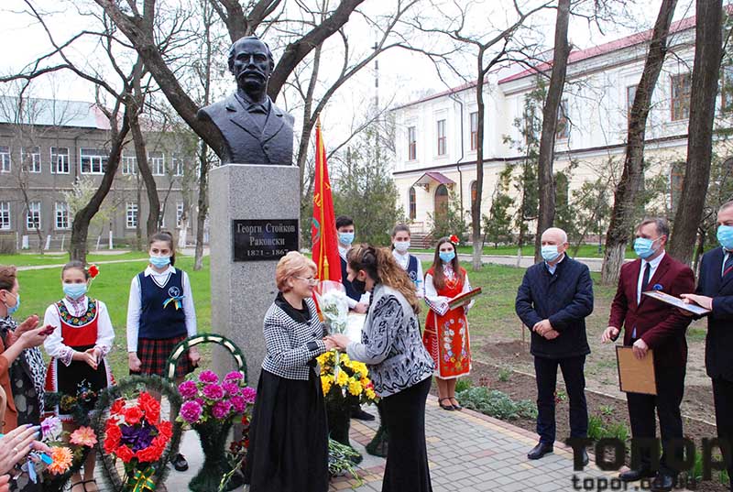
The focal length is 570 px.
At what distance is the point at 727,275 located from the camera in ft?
13.5

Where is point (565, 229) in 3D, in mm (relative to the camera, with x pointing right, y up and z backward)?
(8028, 664, -23016)

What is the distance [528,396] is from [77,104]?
55.0 meters

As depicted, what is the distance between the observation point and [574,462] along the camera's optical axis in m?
4.83

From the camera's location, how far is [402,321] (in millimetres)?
3543

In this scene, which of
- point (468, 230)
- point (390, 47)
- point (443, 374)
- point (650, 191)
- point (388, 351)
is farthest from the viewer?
point (468, 230)

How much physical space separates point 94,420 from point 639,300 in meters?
4.17

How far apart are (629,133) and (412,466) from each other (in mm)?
14488

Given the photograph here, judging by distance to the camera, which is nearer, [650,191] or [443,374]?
[443,374]

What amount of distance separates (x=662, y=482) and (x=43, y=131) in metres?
52.0

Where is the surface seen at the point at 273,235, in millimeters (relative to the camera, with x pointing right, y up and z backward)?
(-813, 88, -4996)

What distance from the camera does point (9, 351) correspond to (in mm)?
3119

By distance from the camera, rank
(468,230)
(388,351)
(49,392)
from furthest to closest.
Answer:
(468,230)
(49,392)
(388,351)

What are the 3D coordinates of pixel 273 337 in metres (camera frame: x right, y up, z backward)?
(-0.60, -0.59, -3.69)

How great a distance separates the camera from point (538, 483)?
446cm

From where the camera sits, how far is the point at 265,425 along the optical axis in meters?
3.68

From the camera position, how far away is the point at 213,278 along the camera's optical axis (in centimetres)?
518

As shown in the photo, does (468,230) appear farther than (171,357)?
Yes

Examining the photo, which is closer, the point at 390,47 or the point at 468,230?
the point at 390,47

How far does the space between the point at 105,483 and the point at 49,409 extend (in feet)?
2.25

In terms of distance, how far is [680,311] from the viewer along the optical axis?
4199 mm

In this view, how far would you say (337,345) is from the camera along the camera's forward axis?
3738 mm

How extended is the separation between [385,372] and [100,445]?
2.06 metres
